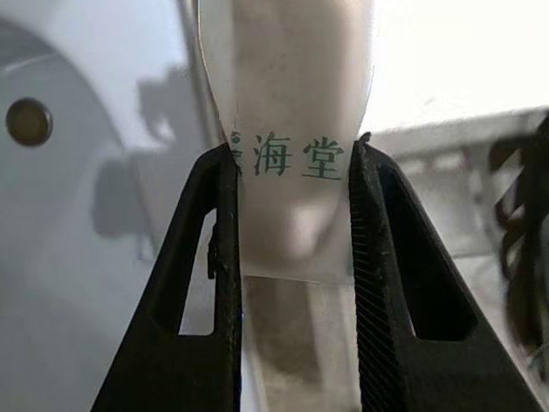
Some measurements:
Please determine how far apart pixel <10, 199> and pixel <19, 170> are. Measure in inches. No need to be exact.
About 2 inches
Please determine how far apart pixel <120, 306> and pixel <494, 277> are. Measure in inches. No need to be exact.
About 29 inches
Please determine how far apart pixel <531, 215> and pixel <482, 133> are. Measure in inches. No need to be exact.
About 7 inches
Guess how far pixel <494, 277> is from the lens. Measure in inches. No need to be exact.
About 47 inches
At what distance from the camera does pixel <120, 306> appear? Measure in inches. No need to be exact.
About 39 inches
